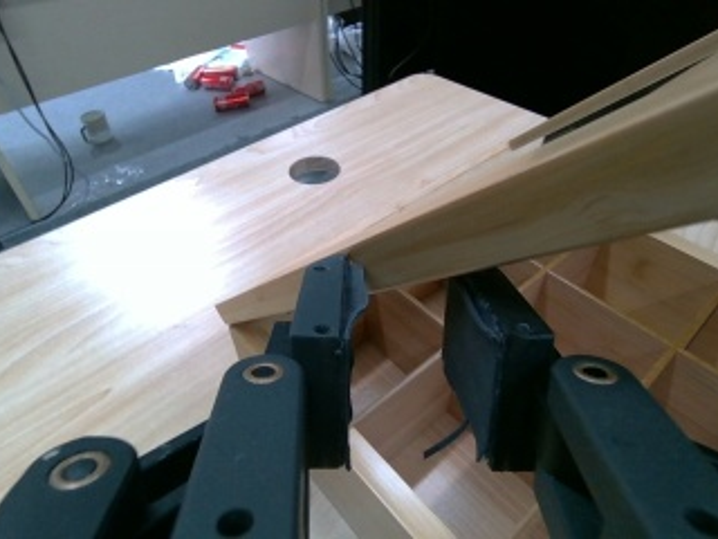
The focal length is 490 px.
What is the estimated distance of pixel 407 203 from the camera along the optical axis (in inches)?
16.86

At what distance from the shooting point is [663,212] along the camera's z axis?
0.185 ft

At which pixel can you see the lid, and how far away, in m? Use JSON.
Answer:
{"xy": [645, 169], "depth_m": 0.055}

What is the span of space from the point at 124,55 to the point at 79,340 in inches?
55.24

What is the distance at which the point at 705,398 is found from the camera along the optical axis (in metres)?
0.221

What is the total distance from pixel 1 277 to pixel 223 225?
0.564 ft

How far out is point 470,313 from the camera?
0.279 ft

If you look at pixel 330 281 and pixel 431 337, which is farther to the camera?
pixel 431 337

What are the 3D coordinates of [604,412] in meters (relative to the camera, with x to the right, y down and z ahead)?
(0.031, 0.018, 0.061)

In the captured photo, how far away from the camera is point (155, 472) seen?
0.063m

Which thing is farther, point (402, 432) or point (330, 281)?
point (402, 432)

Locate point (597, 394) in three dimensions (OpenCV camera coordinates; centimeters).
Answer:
(3.1, 1.6, 6.4)

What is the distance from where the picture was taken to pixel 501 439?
7.8 cm

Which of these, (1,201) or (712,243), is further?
(1,201)

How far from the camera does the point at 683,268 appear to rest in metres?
0.273

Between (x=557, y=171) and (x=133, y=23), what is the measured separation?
167.8cm

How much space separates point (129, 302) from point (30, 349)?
0.067 metres

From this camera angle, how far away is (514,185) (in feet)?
0.228
